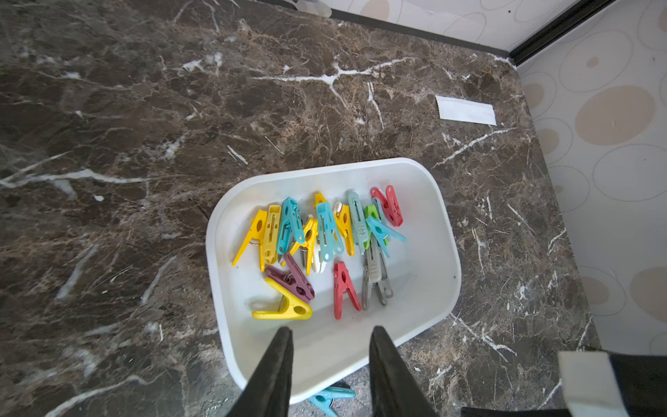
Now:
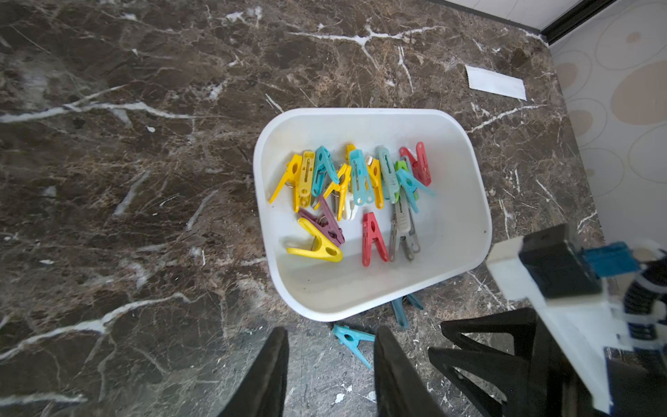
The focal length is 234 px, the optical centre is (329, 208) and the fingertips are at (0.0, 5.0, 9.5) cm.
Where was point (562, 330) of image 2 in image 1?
out of view
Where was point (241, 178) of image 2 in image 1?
[202, 239]
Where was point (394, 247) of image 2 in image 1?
[366, 295]
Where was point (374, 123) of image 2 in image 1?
[340, 176]
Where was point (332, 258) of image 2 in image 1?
[301, 317]
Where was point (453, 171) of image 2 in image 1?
[422, 212]
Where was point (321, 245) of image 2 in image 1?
[289, 305]
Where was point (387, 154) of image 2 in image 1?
[357, 200]
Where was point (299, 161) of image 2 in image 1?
[264, 217]
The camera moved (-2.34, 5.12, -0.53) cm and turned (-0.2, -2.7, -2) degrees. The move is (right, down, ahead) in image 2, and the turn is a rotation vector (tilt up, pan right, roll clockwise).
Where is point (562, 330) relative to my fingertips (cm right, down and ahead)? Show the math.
Same point in image 1: out of view, so can't triangulate
Estimated depth ≈ 13.5 cm
Right of the camera ≈ 13.5 cm
Down from the camera ≈ 6.6 cm
From the fingertips = (right, down, depth) - fingertips = (13.5, 6.6, 13.5) - (0.0, 5.0, 9.5) = (13.5, 1.6, 4.0) cm
Between the fingers? no
